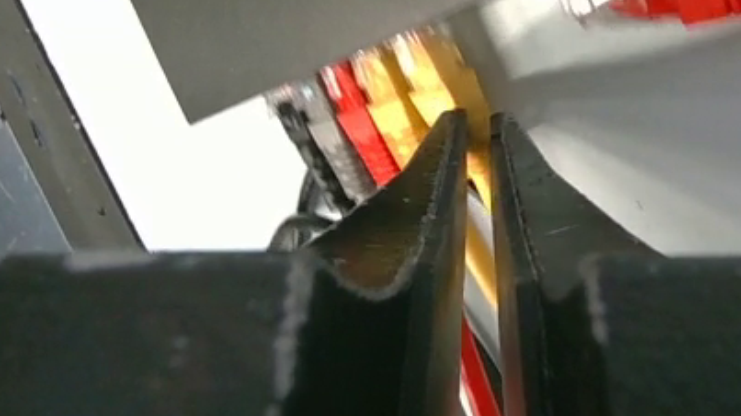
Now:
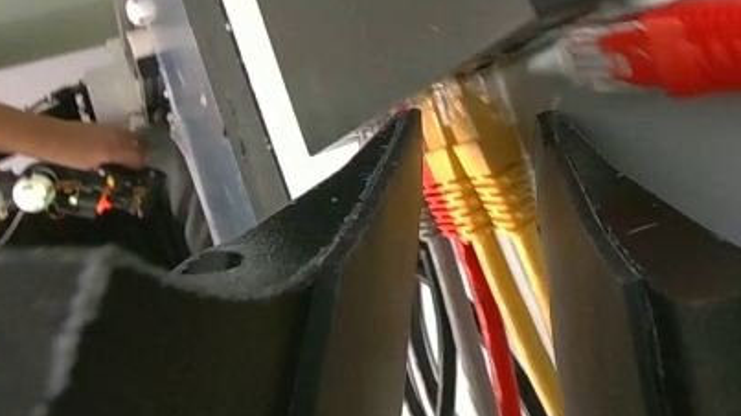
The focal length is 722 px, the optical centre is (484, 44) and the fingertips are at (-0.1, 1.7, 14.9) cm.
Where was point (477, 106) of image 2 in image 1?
[442, 56]
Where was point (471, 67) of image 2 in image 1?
[455, 12]
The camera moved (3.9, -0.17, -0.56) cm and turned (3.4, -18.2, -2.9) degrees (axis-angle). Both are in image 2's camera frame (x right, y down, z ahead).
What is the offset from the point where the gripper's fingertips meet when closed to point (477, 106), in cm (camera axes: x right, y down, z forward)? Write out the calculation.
Match in image 1: (442, 56)
Lens distortion: small
Without the rotation = (442, 56) rotated by (-3.4, 18.2, 2.9) degrees = (674, 104)
Shift in x = 674 - 477 = 197 px
Pixels from centre = 674 - 484 = 190 px
Depth = (focal length * move right - pixels from centre * move ahead) / shift = (722 * 3.9 - 190 * (-0.56)) / 197 = (2815.8 - (-106.4)) / 197 = 2922.2 / 197 = 14.8 cm
Right of the camera = (x - centre x) * depth / focal length = (477 - 484) * 14.8 / 722 = -0.1 cm
Down from the camera = (y - centre y) * depth / focal length = (106 - 44) * 14.8 / 722 = 1.3 cm
Offset = (right, down, depth) - fingertips = (-0.1, 1.3, 14.8) - (-0.1, 1.7, 14.9) = (0.0, -0.4, -0.1) cm
Between the fingers? yes
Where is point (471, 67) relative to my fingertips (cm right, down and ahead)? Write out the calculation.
Match in image 1: (455, 12)
Lens distortion: small
Without the rotation = (455, 12) rotated by (-3.4, 18.2, 2.9) degrees = (690, 59)
Shift in x = 690 - 471 = 219 px
Pixels from centre = 690 - 484 = 206 px
Depth = (focal length * move right - pixels from centre * move ahead) / shift = (722 * 3.9 - 206 * (-0.56)) / 219 = (2815.8 - (-115.36)) / 219 = 2931.16 / 219 = 13.4 cm
Right of the camera = (x - centre x) * depth / focal length = (471 - 484) * 13.4 / 722 = -0.2 cm
Down from the camera = (y - centre y) * depth / focal length = (67 - 44) * 13.4 / 722 = 0.4 cm
Offset = (right, down, depth) - fingertips = (-0.2, 0.4, 13.4) - (-0.1, 1.7, 14.9) = (-0.1, -1.3, -1.5) cm
Between the fingers? no
